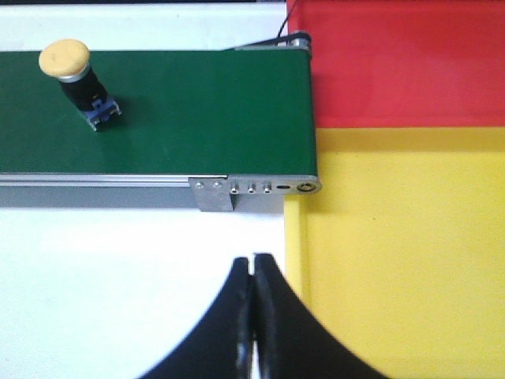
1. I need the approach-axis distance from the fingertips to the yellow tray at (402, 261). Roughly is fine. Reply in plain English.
In the pointing direction, the distance still to close between the jaws and the yellow tray at (402, 261) is 21cm.
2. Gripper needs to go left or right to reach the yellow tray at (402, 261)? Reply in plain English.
The yellow tray at (402, 261) lies to the gripper's right.
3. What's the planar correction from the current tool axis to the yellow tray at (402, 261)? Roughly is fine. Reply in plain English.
Aligning the claw with the yellow tray at (402, 261) in the gripper's frame takes 14cm right and 12cm down.
